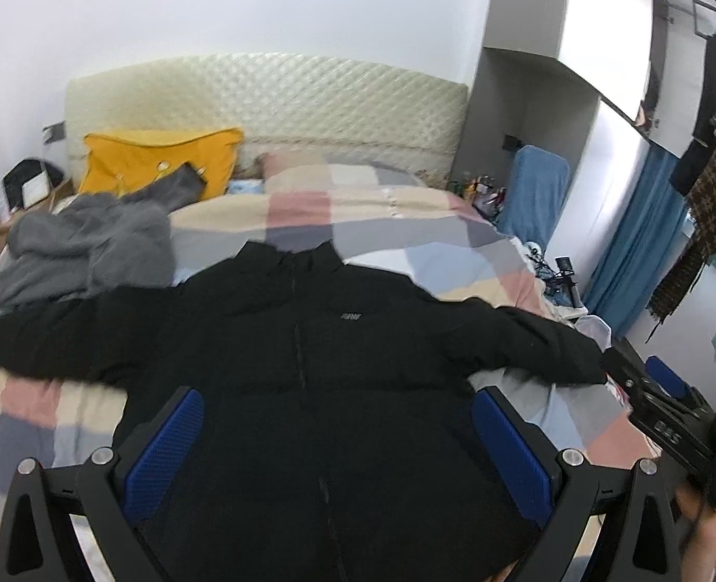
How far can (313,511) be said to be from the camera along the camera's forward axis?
0.276 meters

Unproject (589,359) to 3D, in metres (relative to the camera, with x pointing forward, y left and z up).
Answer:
(0.559, -0.515, -0.148)

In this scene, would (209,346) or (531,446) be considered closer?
(531,446)

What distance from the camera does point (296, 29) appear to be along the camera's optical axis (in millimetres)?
888

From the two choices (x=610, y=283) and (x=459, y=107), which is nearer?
(x=459, y=107)

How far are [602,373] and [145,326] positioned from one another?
3.050 feet

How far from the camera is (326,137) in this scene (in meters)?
1.140

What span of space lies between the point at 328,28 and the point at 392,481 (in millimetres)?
1378

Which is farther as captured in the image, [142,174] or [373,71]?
[373,71]

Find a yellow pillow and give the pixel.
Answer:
[153, 161]

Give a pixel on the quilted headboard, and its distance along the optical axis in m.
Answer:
(263, 94), 0.976 m

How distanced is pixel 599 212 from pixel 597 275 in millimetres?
558

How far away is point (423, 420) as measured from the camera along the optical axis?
437 millimetres

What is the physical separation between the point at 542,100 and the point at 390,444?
1628 mm

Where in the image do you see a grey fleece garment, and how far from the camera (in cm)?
[81,250], 52.7 cm

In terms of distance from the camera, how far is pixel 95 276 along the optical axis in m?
0.490

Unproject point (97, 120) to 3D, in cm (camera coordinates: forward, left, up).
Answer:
(78.1, 98.7, 66.9)

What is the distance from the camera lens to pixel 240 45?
87.0 centimetres

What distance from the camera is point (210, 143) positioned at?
92.4 cm

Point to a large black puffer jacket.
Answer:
(319, 369)

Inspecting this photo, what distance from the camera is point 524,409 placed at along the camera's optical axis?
0.511 meters
